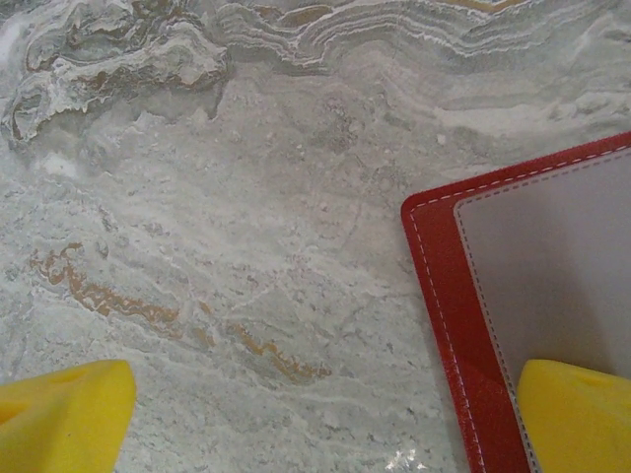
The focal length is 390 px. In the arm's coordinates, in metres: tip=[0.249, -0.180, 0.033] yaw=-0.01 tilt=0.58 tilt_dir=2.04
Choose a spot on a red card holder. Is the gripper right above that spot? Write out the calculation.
Red card holder: pixel (480, 378)
Where the gripper would land: (345, 362)
Gap right in the picture: about 0.037 m
Gap up in the picture: about -0.002 m
Picture right, in the arm's axes = (cos(yaw), sin(yaw)) = (cos(-0.01), sin(-0.01)) = (1.000, -0.010)
Picture up, in the arm's axes = (-sin(yaw), cos(yaw)) = (0.010, 1.000)
Move = gap right * picture right + gap up * picture up = 0.037 * (1.000, -0.010) + (-0.002) * (0.010, 1.000) = (0.037, -0.002) m
New position = tip + move = (0.249, -0.180) + (0.037, -0.002) = (0.286, -0.182) m
Length of the move = sqrt(0.037^2 + (-0.002)^2) = 0.037 m
Lined up (within 0.02 m)? 0.037 >= 0.02, so no
